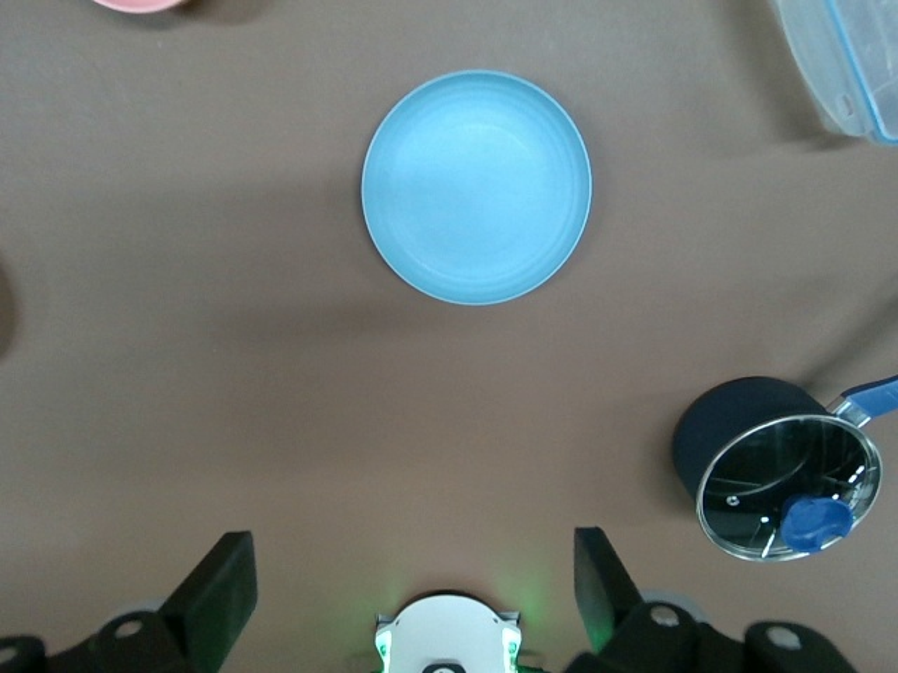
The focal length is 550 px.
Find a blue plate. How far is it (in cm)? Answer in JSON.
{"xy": [479, 181], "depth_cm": 48.5}
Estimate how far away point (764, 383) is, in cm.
54.6
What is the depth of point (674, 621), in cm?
10.1
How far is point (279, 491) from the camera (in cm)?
61.5
